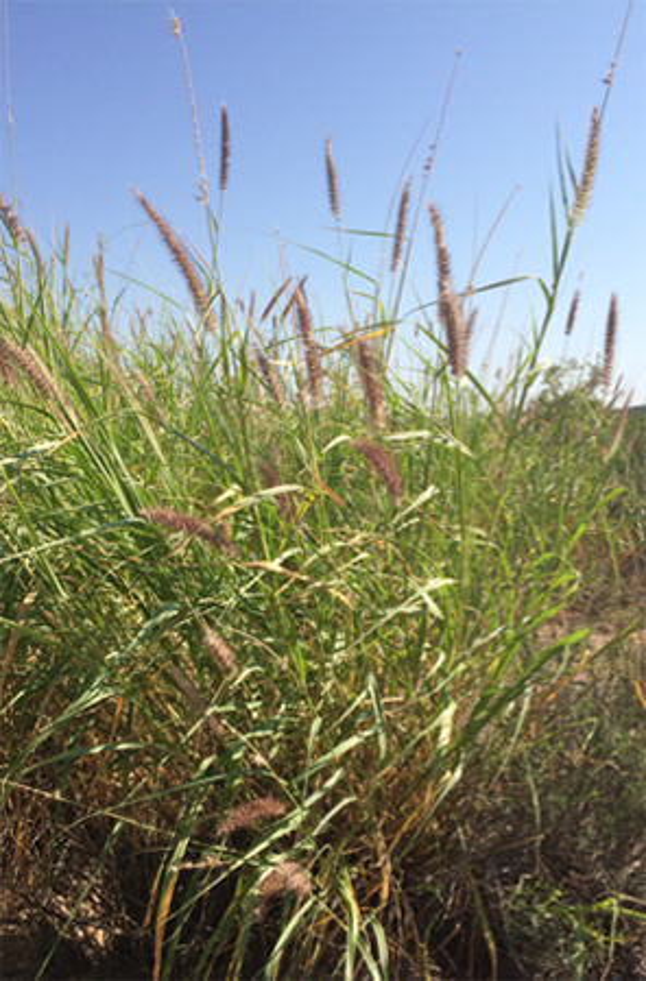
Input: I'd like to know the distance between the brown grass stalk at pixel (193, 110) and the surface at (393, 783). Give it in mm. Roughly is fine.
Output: 438 mm
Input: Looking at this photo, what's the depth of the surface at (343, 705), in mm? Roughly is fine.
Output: 655 mm
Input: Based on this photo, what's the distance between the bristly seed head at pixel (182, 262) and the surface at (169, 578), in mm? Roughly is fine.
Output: 219 mm
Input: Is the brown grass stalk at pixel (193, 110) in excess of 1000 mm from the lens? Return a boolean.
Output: false
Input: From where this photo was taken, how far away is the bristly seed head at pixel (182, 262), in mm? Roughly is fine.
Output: 716 mm
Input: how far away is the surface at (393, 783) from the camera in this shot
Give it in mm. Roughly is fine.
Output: 667 mm
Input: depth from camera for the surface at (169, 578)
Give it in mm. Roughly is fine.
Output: 667 mm
